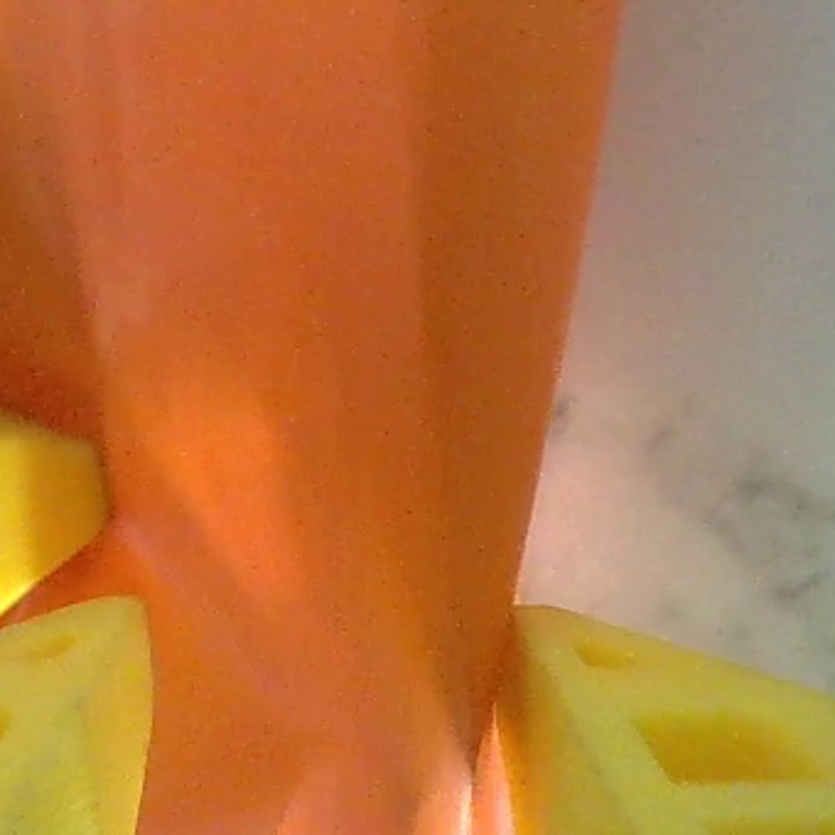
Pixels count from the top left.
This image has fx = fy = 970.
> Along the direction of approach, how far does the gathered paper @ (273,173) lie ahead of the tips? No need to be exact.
Approx. 5 cm
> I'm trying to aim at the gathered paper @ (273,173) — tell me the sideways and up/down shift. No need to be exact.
1 cm to the left / 3 cm up
